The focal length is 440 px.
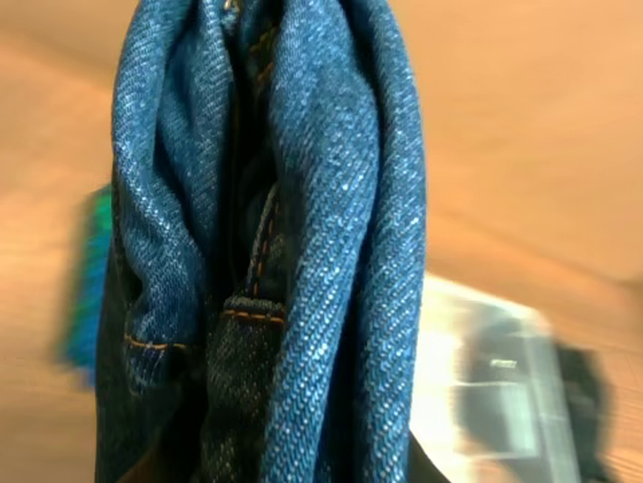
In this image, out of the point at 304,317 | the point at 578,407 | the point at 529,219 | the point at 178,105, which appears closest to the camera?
the point at 304,317

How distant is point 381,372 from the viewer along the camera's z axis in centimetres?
6.4

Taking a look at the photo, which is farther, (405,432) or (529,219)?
(529,219)

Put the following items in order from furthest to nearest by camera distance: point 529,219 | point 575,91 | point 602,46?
point 529,219 > point 575,91 > point 602,46

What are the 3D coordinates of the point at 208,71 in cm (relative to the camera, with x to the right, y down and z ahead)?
(-2.3, -3.4, 8.5)

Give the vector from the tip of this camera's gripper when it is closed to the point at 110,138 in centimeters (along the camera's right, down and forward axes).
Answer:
(-25.8, -16.4, 43.3)

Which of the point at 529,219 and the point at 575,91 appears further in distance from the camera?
the point at 529,219

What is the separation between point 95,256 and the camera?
0.463 metres

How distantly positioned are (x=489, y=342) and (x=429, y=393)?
117mm

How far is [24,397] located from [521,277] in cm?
84.0

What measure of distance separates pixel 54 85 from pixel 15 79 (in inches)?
1.65

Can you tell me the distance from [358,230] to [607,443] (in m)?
0.978

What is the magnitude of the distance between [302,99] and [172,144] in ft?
0.098

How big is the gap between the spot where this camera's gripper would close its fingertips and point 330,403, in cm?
3.1

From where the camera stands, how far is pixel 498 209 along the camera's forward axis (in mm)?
836

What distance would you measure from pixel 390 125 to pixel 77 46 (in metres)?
0.591

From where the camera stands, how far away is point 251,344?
0.072 metres

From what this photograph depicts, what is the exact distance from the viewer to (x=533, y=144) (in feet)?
2.238

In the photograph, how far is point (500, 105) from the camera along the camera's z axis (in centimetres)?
61.5

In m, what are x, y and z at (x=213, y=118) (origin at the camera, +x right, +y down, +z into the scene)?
(-0.021, -0.024, 0.084)

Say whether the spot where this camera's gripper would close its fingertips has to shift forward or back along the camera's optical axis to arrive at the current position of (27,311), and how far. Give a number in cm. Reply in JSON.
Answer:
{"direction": "forward", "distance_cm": 31.3}

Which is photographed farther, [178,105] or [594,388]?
[594,388]

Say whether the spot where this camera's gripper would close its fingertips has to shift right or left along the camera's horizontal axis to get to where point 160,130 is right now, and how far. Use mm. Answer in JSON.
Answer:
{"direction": "left", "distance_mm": 24}

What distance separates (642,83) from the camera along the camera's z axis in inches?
23.04

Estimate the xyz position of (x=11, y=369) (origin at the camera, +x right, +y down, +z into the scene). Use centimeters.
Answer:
(-29.2, 12.1, 38.3)

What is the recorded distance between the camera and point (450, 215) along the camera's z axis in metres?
0.840

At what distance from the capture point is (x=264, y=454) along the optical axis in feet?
0.199
